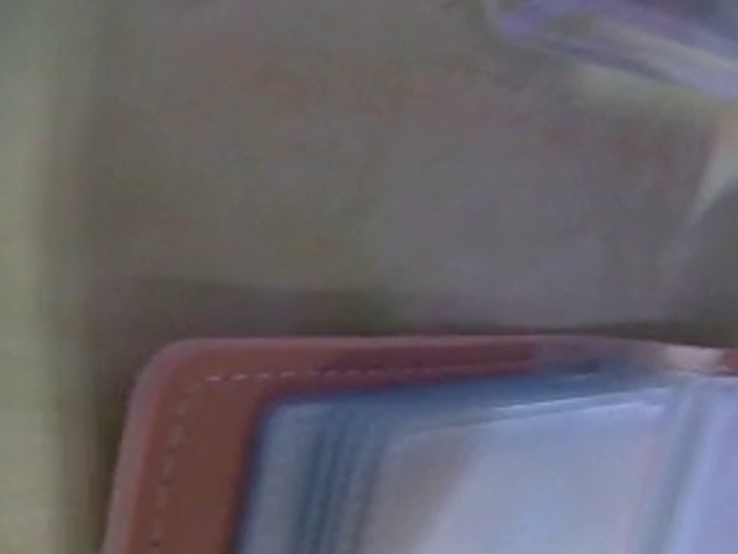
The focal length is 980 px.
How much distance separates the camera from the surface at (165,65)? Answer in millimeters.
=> Somewhere near 79 mm.
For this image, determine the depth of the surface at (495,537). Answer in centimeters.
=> The depth is 11 cm.
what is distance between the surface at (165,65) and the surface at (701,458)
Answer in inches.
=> Close to 4 in.
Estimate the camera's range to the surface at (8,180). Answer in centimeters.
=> It's roughly 7 cm from the lens.
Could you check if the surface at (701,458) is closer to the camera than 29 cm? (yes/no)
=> Yes
